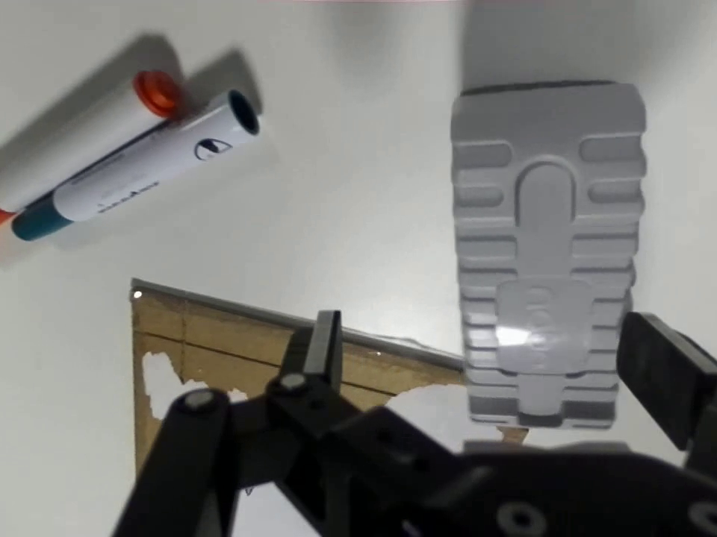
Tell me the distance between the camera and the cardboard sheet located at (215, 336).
26 cm.

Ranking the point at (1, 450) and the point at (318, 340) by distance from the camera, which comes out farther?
The point at (1, 450).

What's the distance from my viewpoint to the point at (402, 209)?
21 cm.

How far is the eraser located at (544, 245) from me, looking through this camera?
16 cm.

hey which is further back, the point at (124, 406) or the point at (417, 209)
The point at (124, 406).

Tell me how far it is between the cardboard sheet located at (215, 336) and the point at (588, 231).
18 cm.

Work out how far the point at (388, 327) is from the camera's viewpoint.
25 cm.

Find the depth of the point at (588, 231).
15 cm.

